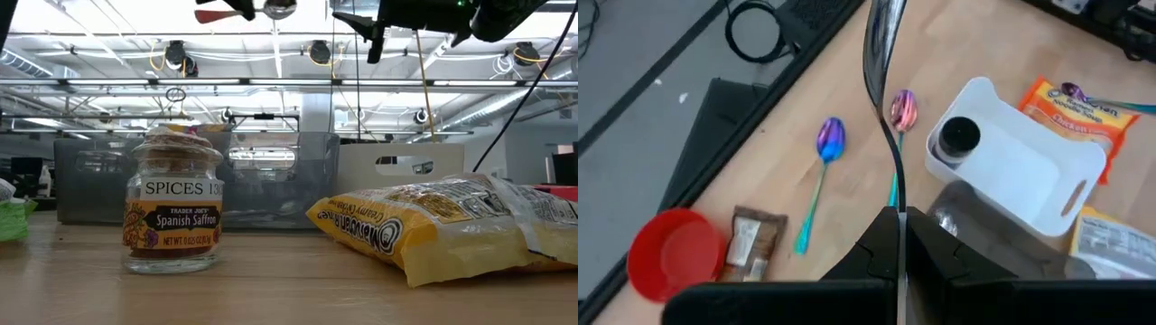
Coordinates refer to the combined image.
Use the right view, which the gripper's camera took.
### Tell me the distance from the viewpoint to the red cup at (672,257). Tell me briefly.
Estimated at 412 millimetres.

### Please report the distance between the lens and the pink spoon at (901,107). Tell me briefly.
Somewhere near 449 millimetres.

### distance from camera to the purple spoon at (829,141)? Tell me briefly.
Estimated at 436 millimetres.

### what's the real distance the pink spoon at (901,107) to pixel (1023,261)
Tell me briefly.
Estimated: 280 millimetres.

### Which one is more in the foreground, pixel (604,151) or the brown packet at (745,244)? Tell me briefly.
Going with the brown packet at (745,244).

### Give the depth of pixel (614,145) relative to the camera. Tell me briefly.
1399 millimetres from the camera.

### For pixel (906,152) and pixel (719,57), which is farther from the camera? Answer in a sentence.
The farther one is pixel (719,57).

